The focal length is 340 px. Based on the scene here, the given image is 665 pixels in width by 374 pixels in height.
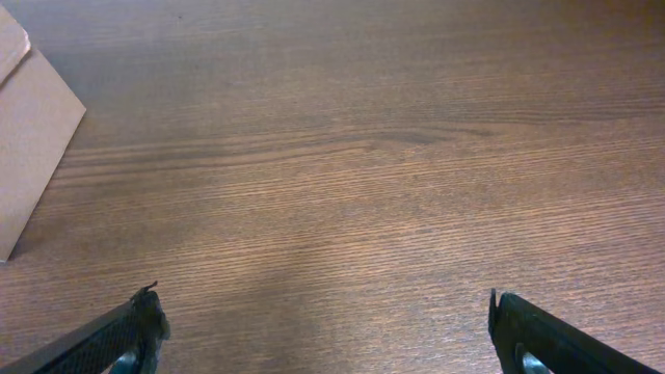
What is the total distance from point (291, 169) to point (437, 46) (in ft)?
0.672

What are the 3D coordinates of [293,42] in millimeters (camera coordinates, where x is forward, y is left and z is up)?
(334, 36, 143)

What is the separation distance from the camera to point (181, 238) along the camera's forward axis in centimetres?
21.4

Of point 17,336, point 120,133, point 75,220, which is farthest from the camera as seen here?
point 120,133

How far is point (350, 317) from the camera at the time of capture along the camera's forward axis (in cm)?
18.8

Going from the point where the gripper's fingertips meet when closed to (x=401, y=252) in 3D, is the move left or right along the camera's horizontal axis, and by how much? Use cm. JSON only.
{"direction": "right", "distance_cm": 4.5}

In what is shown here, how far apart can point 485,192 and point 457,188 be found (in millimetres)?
20

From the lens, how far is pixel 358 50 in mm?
327

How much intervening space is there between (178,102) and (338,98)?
136mm

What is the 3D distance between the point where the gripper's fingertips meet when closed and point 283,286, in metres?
0.109

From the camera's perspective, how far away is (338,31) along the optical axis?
345 millimetres

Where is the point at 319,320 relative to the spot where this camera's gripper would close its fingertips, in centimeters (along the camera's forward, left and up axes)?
(9.2, 0.5, -4.0)

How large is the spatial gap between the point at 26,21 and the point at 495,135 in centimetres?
47.7

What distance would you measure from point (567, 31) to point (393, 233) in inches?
12.36

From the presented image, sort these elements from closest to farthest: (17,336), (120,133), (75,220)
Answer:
(17,336) < (75,220) < (120,133)

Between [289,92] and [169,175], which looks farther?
[289,92]

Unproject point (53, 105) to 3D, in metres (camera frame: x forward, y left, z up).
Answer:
(0.242, 0.200, 0.058)

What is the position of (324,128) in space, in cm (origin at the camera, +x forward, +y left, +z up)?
(26.9, 0.4, 4.6)

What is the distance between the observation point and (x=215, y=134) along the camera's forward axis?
10.39 inches

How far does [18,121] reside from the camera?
214 millimetres

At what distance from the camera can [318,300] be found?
193 millimetres

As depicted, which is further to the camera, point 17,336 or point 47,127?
point 47,127

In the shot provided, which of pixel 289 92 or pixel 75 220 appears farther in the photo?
pixel 289 92

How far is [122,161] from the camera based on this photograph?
0.249 meters

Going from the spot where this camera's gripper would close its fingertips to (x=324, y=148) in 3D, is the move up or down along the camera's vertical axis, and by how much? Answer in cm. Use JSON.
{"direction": "up", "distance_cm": 6.4}

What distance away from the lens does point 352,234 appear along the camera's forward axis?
0.710 ft

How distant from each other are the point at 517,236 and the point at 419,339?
95 mm
